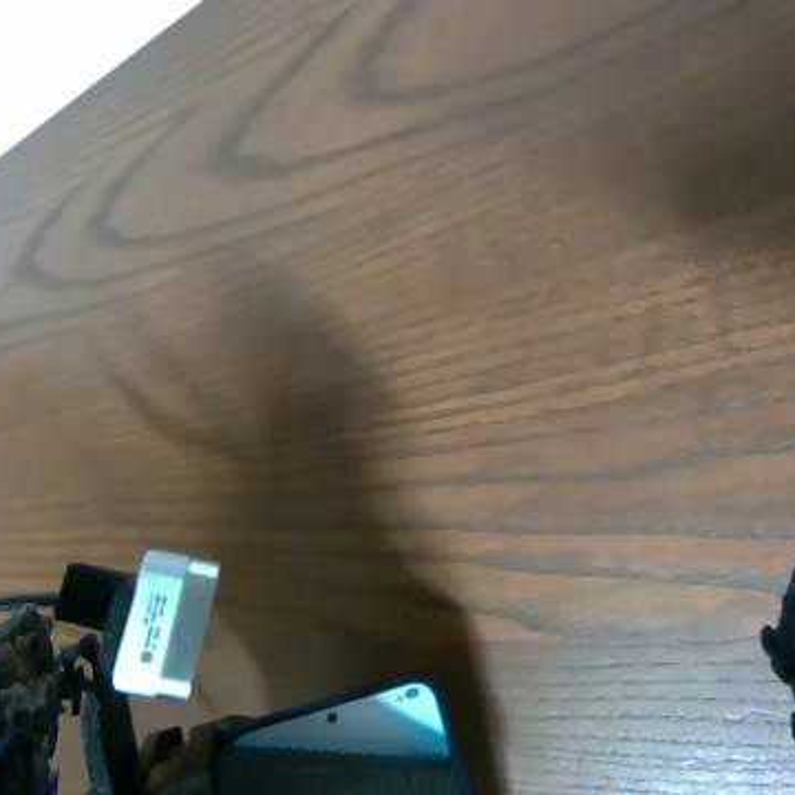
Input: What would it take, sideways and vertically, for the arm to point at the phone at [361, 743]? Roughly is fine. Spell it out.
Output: One centimetre to the left / fourteen centimetres down
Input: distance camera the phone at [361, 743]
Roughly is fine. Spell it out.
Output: Twenty-four centimetres
